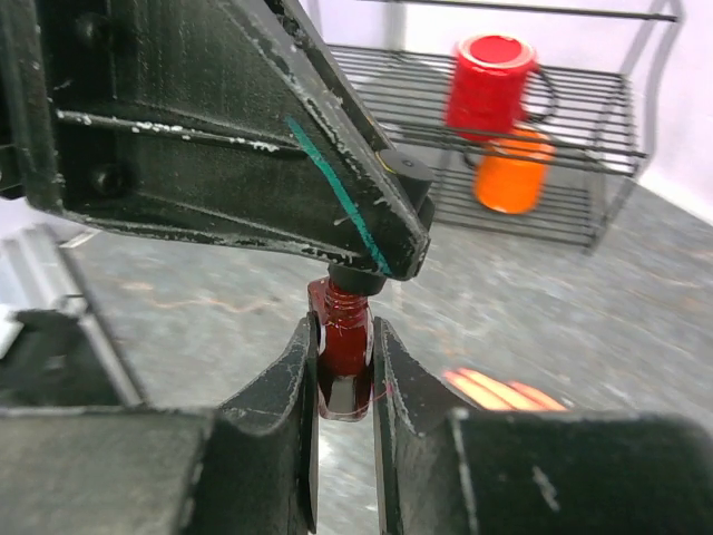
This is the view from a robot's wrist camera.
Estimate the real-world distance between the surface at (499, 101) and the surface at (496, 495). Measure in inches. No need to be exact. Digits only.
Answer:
19
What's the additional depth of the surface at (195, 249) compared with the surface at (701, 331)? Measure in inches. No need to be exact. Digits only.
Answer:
4
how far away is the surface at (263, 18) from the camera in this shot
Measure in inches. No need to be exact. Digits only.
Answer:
3
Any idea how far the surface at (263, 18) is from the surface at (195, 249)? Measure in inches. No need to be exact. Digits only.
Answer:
22
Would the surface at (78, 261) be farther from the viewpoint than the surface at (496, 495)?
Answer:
Yes
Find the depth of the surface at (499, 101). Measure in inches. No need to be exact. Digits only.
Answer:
18
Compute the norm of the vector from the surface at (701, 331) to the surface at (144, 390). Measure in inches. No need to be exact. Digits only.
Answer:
26
